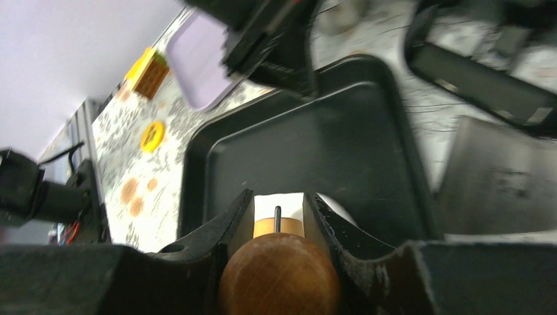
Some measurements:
22 cm: is pixel (159,151) farther than that from the camera? Write 1 for yes and 0 for no.
1

What is the depth value of pixel (539,147), in cm? A rough figure will do.
18 cm

is pixel (295,60) more distant from the lens than pixel (191,149)
Write 1 for yes and 0 for no.
0

